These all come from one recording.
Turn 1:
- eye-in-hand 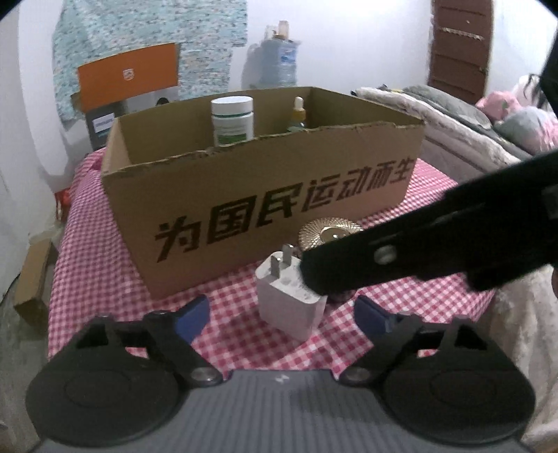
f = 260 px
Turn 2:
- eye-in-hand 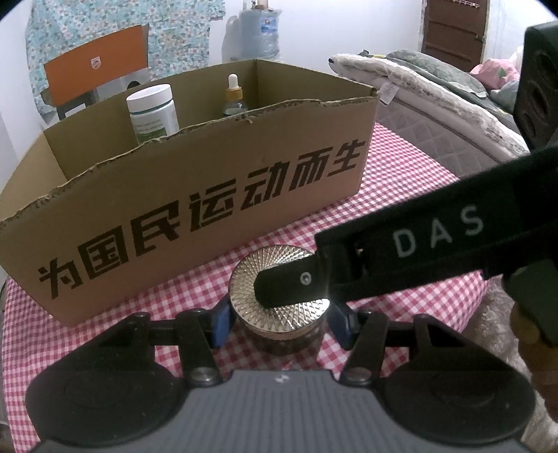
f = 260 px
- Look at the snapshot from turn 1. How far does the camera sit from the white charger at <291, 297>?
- Roughly 14.5 cm.
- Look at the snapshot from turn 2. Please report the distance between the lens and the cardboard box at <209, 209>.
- Depth: 17.1 cm.
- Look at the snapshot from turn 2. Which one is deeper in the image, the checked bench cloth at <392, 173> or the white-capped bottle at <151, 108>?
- My answer is the checked bench cloth.
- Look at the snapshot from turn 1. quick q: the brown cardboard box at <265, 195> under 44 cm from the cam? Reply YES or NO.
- YES
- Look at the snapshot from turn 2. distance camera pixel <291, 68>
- Roughly 25.9 cm from the viewpoint.
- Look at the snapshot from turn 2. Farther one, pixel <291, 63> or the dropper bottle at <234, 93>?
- The farther one is pixel <291, 63>.
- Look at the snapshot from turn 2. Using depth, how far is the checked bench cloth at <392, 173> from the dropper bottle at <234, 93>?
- roughly 22.2 cm
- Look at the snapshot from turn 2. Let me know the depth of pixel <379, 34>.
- Roughly 186.5 cm.
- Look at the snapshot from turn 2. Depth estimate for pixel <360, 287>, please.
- Looks like 6.3 cm.
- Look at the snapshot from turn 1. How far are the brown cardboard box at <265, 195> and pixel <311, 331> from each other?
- approx 10.2 cm
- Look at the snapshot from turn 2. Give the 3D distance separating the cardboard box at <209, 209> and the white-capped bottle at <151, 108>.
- That's roughly 15.6 cm.
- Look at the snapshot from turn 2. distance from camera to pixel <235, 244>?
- About 21.2 cm from the camera.
